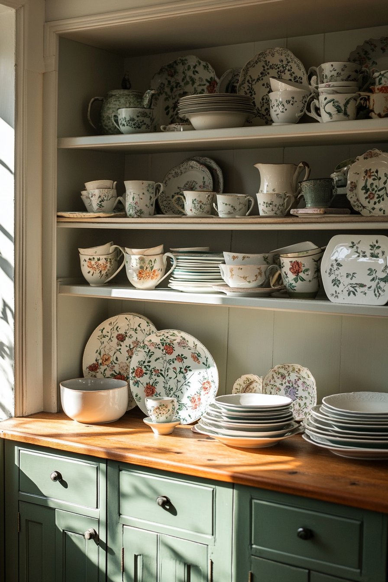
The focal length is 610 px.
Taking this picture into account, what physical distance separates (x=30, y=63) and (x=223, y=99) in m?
0.76

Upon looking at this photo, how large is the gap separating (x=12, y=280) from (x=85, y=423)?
0.61 m

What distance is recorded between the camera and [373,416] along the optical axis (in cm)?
185

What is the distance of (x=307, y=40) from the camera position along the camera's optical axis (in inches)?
88.5

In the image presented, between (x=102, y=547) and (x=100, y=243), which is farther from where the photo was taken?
(x=100, y=243)

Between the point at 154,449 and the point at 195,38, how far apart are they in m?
1.53

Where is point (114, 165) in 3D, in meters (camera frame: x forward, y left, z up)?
(2.66, 0.35, 0.55)

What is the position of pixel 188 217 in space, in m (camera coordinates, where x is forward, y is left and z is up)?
(2.20, 0.02, 0.27)

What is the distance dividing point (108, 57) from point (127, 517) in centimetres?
183

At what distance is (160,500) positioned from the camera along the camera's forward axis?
193 cm

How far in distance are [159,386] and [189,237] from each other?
2.07 ft

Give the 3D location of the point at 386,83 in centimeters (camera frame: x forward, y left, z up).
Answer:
(187, -59, 64)

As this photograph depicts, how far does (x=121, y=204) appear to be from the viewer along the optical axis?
2.51 meters

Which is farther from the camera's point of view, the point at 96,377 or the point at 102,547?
the point at 96,377

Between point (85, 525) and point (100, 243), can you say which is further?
point (100, 243)

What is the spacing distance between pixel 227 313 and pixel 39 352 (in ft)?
2.52

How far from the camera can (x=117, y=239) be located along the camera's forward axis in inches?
107

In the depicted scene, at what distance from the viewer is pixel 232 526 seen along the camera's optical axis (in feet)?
6.02

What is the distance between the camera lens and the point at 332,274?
199cm

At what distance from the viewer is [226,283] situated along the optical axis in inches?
85.6

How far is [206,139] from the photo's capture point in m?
2.11
